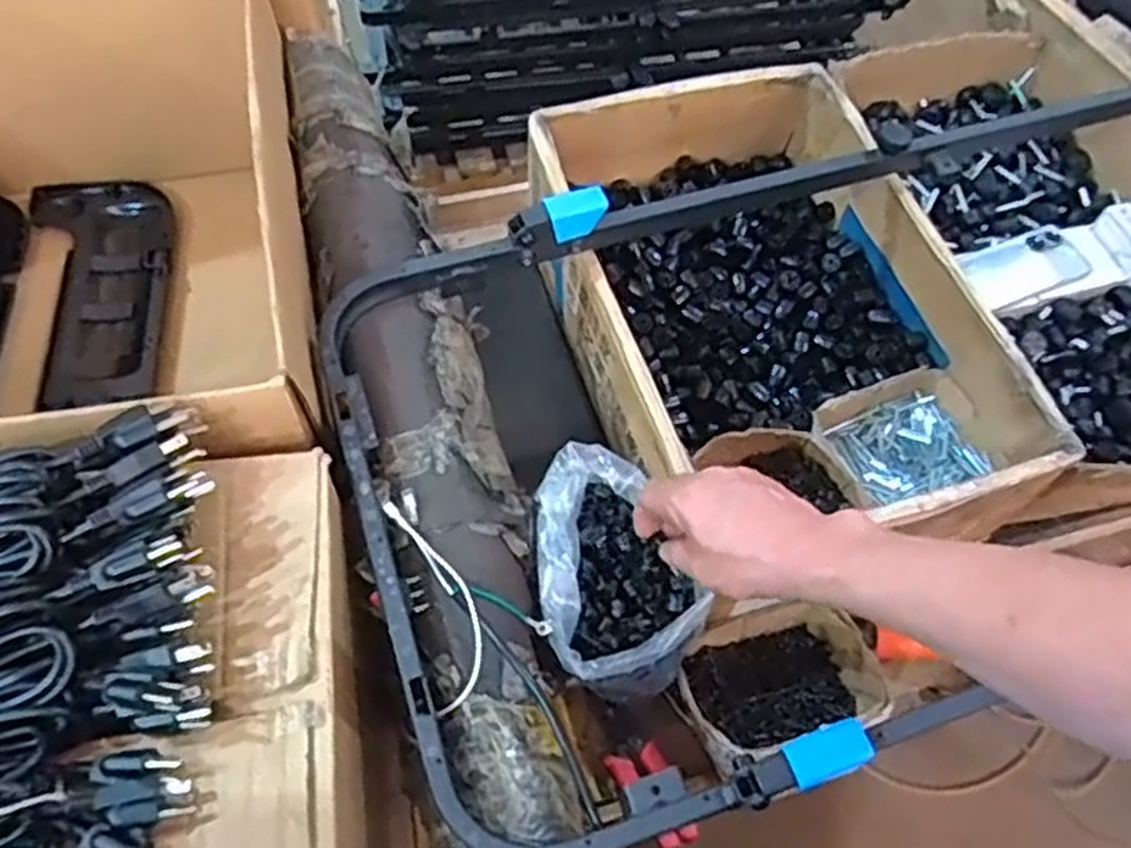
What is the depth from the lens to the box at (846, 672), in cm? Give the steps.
Edge pixels: (678, 710), (867, 643)
Physical size parallel to the image plane ~ 17.8 cm
Size in the image = sqrt((867 - 678)**2 + (710 - 643)**2) = 201 px
Focal length ~ 890 px
Distance = focal length * physical size / size in the image = 890 * 17.8 / 201 = 78.8 cm
